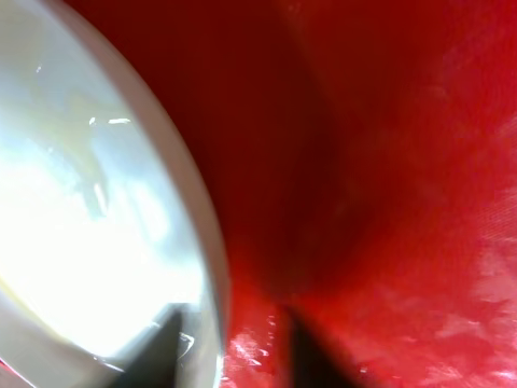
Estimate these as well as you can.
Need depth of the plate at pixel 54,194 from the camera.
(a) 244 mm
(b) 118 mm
(b)
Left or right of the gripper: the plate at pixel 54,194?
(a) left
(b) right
(a)
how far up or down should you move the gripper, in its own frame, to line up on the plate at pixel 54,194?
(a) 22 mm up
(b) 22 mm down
(a)
